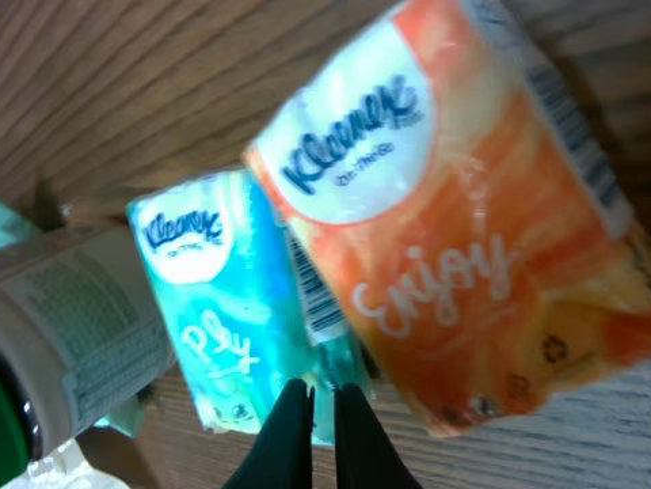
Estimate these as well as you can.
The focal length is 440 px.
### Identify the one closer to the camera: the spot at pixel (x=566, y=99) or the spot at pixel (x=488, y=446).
the spot at pixel (x=566, y=99)

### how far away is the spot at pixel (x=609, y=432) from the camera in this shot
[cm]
10.0 centimeters

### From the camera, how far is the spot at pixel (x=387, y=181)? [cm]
7.7 centimeters

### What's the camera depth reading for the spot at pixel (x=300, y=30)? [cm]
10.6 centimeters

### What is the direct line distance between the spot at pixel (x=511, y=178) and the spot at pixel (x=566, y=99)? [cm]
1.7 centimeters

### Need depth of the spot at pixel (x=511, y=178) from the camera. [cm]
6.8 centimeters

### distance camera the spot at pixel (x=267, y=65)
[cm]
11.4 centimeters

